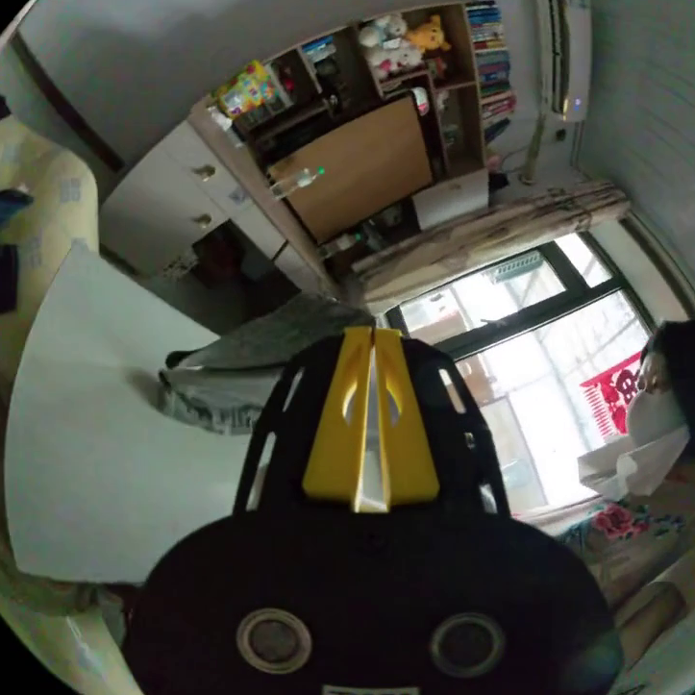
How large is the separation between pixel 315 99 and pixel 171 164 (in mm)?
839

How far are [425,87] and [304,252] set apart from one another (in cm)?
125.4

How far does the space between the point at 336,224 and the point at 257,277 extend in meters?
1.100

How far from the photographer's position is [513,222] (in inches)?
63.60

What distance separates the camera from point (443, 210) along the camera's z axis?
1.827 meters

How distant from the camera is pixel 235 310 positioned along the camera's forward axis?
233.5 centimetres

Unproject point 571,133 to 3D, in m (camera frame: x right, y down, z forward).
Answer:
(2.024, -1.994, 1.403)

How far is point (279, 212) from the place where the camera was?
54.09 inches

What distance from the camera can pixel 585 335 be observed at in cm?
172.8

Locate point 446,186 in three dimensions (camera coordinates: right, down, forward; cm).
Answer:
(68.8, -116.2, 163.3)

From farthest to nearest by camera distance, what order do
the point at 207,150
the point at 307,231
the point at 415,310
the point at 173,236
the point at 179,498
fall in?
the point at 415,310 > the point at 307,231 > the point at 173,236 > the point at 207,150 > the point at 179,498

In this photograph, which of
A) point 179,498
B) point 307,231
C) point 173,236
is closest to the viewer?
point 179,498

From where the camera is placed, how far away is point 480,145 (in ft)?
4.600

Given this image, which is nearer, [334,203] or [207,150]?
[207,150]

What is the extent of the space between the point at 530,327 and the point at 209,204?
239.5 cm

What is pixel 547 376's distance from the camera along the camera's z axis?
5.980 ft

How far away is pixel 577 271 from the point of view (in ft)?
5.943

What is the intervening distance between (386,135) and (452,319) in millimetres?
1574

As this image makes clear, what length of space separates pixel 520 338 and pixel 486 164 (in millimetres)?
1448

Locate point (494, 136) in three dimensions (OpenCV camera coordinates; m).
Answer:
(1.029, -1.544, 1.385)

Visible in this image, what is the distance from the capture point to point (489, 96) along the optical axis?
1098 millimetres

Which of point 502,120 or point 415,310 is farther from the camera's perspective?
point 415,310

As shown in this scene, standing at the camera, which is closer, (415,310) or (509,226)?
(509,226)
